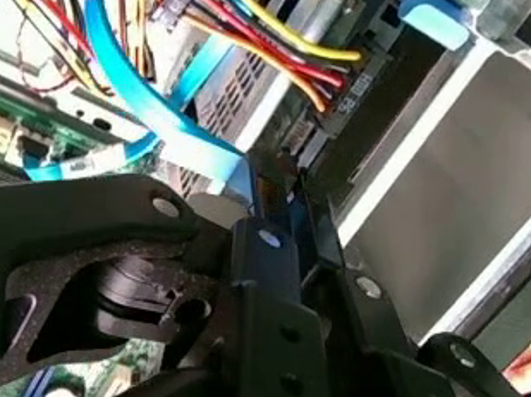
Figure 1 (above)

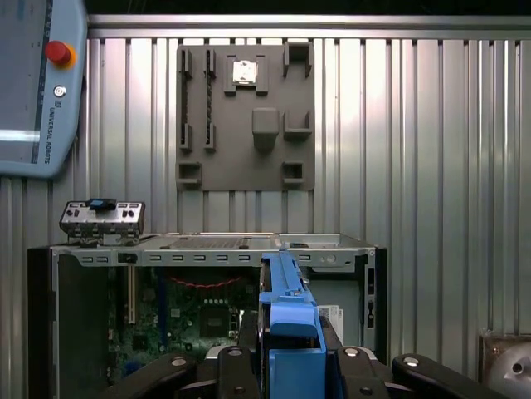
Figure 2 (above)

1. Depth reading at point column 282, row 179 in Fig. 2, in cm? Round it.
49
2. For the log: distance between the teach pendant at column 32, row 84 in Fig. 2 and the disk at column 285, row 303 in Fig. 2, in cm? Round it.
52
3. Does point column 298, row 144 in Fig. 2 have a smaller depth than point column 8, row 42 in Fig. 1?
No
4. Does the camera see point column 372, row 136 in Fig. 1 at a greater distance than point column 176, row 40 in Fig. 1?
No
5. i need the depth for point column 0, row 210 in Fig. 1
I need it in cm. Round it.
9
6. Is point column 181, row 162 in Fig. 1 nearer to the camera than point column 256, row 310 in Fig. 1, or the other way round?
point column 256, row 310 in Fig. 1
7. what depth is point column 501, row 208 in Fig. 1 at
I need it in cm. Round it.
24
